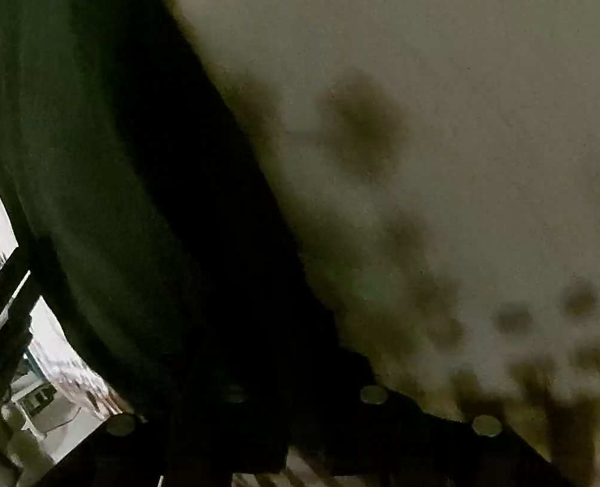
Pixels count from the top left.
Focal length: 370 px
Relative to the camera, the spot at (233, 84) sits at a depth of 9.4 cm.
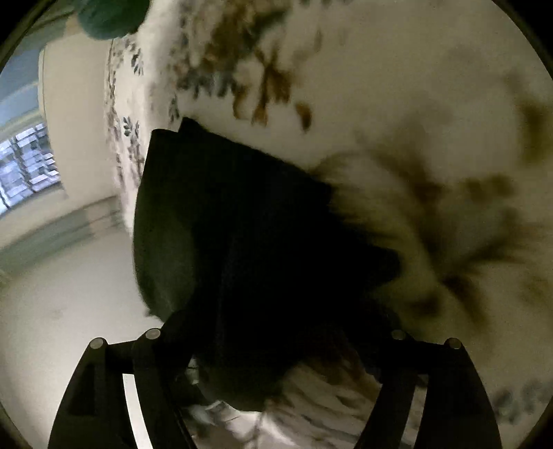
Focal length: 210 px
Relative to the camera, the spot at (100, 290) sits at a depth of 142.2 cm.
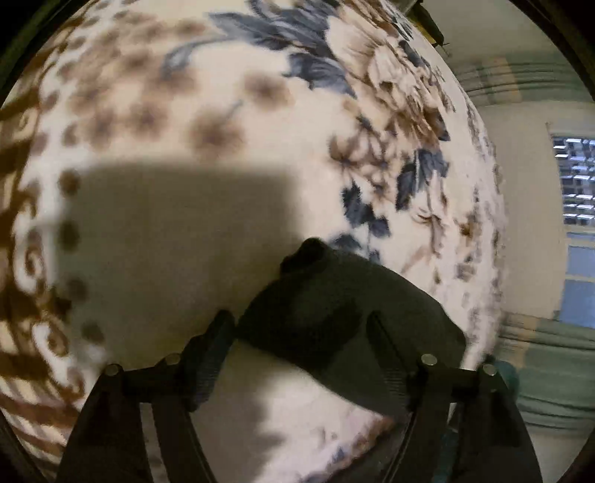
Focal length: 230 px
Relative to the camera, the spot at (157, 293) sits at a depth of 8.8 cm.
